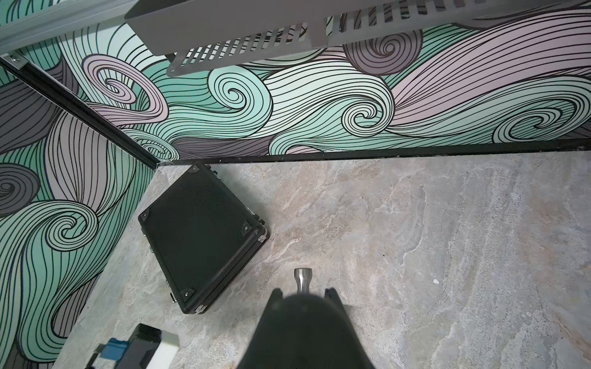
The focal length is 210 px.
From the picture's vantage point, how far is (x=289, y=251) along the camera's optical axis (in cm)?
45.2

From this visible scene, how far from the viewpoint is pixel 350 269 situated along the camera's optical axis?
0.407 m

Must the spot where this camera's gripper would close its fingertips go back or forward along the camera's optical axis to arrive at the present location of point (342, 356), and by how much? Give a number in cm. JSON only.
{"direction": "back", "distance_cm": 3.2}

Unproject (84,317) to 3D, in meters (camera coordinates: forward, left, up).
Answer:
(0.510, 0.533, -0.310)

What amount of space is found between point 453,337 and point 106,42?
0.803 m

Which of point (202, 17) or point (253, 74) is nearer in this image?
point (202, 17)

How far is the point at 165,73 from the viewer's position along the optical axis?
0.457 metres

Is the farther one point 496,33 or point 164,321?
point 164,321

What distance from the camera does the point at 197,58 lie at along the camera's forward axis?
0.833ft

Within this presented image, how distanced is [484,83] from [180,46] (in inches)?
19.25

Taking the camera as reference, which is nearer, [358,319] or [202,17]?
[202,17]

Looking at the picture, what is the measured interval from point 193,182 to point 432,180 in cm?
57.8

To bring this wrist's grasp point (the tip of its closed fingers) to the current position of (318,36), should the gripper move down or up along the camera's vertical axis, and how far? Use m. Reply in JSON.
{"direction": "up", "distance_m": 0.178}

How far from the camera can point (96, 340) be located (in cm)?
47.2

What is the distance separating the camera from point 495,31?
30.9 centimetres

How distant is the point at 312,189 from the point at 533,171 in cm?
44.6

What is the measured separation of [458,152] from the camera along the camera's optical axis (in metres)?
0.488

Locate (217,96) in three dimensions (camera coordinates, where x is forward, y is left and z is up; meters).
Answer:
(0.488, 0.197, 0.190)

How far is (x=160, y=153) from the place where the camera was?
28.70 inches

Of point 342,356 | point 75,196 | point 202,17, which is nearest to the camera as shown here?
point 342,356

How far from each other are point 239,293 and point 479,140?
2.049 feet

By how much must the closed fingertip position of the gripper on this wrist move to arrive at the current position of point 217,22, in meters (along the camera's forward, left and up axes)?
(0.100, 0.080, 0.191)

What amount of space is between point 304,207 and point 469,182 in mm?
353

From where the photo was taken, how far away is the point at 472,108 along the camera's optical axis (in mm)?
420

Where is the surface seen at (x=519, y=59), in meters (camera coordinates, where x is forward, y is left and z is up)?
(0.335, -0.354, 0.187)

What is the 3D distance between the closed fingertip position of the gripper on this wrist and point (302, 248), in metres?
0.363

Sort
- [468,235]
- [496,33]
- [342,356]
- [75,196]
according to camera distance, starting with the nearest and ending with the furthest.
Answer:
[342,356], [496,33], [468,235], [75,196]
